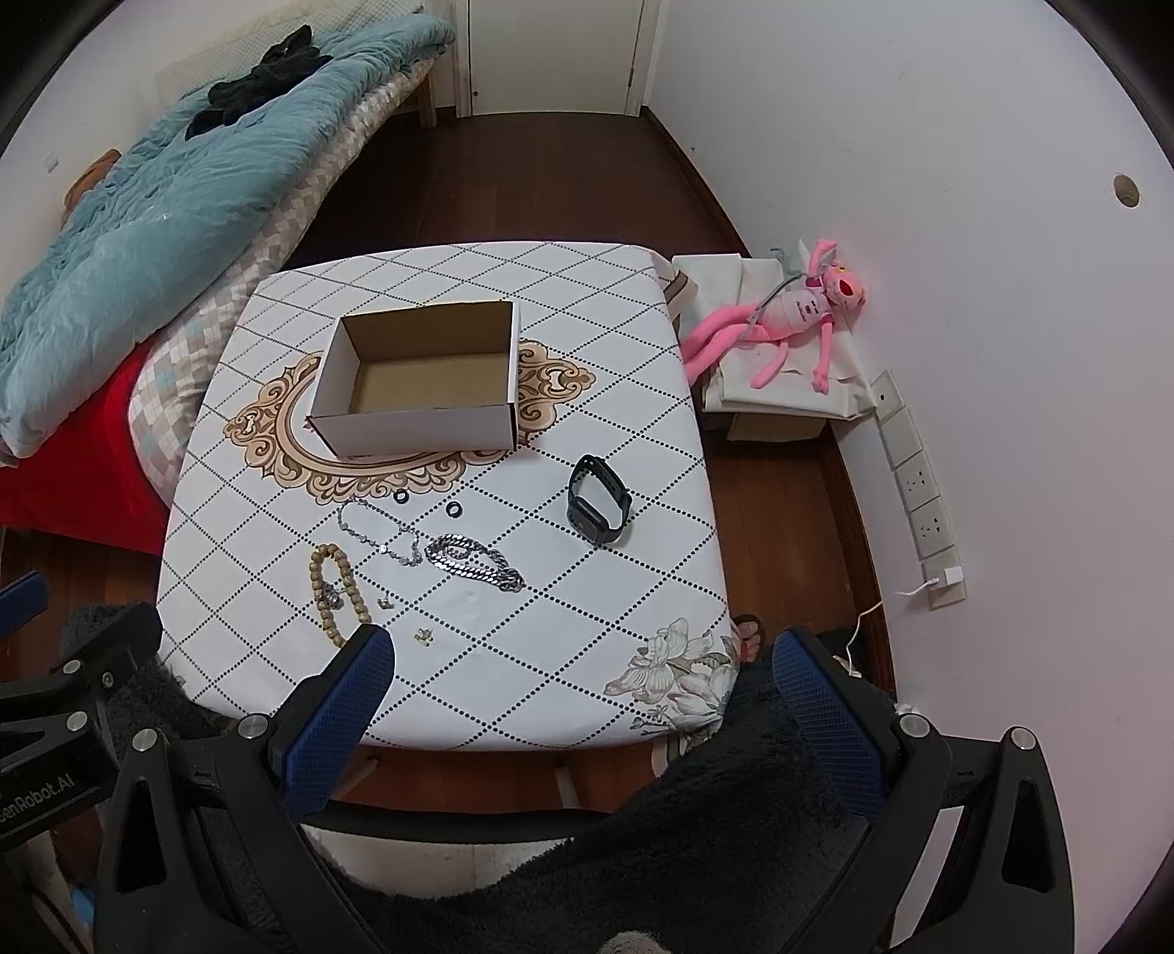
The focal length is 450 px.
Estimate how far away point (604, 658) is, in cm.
33.6
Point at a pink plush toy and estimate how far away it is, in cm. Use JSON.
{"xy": [829, 293], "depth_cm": 70.3}
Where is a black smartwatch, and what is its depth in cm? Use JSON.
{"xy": [585, 518], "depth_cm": 34.8}
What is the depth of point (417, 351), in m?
0.422
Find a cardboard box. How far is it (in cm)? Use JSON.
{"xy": [430, 376], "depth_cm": 42.2}
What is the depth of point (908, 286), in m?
0.576
